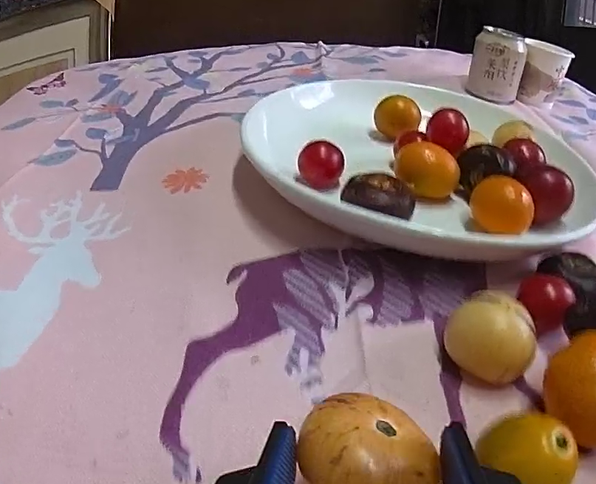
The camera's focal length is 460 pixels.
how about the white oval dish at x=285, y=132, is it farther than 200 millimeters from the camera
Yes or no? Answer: Yes.
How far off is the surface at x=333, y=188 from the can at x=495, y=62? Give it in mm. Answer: 339 millimeters.
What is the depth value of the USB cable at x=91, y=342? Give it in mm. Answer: Can't see any USB cable.
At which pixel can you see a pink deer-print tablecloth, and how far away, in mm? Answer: x=77, y=354, 188 millimeters
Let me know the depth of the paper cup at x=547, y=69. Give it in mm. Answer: 487 millimeters.
